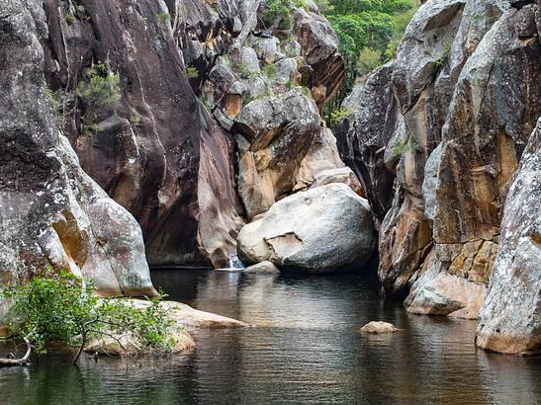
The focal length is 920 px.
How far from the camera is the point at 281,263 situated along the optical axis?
4859cm

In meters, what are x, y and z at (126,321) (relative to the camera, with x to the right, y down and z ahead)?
(-3.27, 2.70, 20.78)

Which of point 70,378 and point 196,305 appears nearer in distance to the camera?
point 70,378

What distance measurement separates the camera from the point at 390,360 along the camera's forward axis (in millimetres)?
21865

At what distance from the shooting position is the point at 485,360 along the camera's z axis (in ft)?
71.0

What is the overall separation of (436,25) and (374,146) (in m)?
10.4

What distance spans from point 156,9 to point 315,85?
22.2m

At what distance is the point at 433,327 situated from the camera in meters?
28.3

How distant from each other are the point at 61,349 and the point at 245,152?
1427 inches

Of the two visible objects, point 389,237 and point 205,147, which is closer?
point 389,237

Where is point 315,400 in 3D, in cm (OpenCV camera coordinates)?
(82, 365, 1688)

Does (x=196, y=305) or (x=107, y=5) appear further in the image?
(x=107, y=5)

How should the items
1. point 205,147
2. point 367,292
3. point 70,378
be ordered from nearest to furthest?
point 70,378, point 367,292, point 205,147

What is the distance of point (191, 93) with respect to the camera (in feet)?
158

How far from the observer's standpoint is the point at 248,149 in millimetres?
57702

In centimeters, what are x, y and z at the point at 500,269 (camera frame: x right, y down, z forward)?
(610, 177, 2421)

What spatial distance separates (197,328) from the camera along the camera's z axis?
26.6 metres

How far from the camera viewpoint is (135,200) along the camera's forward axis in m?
43.7

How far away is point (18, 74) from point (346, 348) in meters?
11.6

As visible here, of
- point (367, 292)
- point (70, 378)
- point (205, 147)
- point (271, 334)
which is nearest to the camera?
point (70, 378)

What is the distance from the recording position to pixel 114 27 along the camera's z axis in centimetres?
4363

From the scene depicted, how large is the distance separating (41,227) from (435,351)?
10915 millimetres

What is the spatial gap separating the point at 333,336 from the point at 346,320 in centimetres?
393
